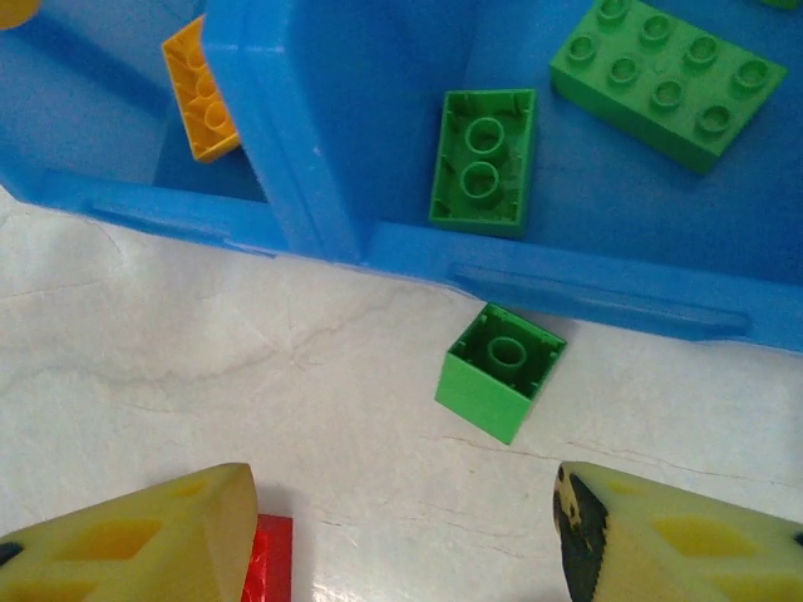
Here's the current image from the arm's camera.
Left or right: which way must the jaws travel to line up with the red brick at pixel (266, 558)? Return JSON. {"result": "left"}
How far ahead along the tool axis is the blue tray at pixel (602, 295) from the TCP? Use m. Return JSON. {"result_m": 0.049}
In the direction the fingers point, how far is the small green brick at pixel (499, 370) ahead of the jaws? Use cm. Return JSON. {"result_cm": 7.1}
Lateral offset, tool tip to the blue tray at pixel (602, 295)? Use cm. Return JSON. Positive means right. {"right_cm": 5.2}
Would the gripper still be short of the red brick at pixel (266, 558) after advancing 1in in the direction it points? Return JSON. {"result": true}
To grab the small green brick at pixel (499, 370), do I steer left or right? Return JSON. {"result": "right"}
